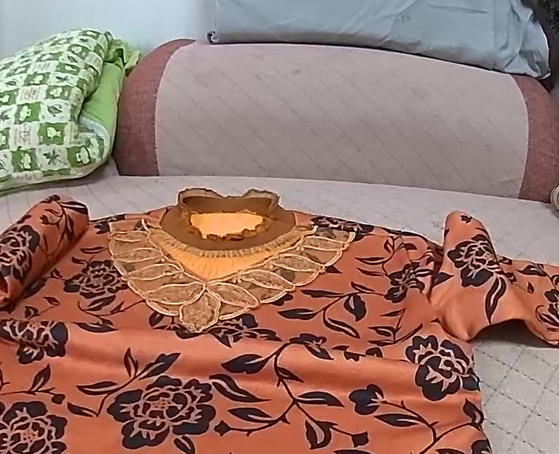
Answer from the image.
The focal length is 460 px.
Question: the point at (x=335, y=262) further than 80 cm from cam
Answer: No

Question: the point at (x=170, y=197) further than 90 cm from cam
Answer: No

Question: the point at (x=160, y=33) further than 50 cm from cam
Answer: Yes

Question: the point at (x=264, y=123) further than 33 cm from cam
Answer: Yes

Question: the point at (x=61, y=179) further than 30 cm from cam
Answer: Yes

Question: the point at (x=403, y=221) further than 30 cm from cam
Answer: Yes

